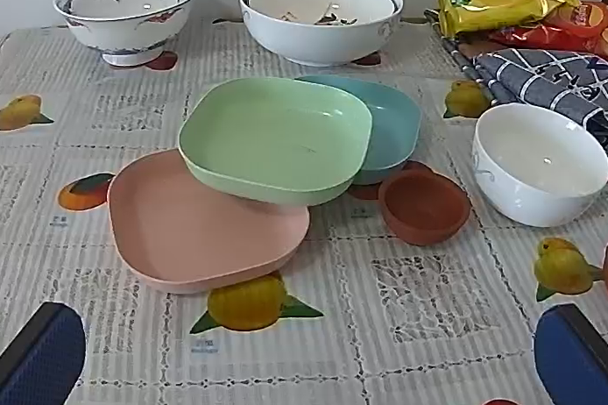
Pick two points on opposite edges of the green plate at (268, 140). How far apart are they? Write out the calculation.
Real size ≈ 14.4 cm
Edges: (184, 123), (364, 156)
Size in pixels = √((364 − 184)² + (156 − 123)²) = 183 px
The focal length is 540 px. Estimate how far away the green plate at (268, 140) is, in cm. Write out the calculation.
Depth = focal length × real size / size in pixels = 540 × 14.4 / 183 = 42.5 cm
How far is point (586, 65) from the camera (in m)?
0.571
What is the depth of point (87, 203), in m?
0.425
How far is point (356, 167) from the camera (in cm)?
39.0
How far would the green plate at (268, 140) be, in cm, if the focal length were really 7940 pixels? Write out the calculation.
Depth = focal length × real size / size in pixels = 7940 × 14.4 / 183 = 624.8 cm
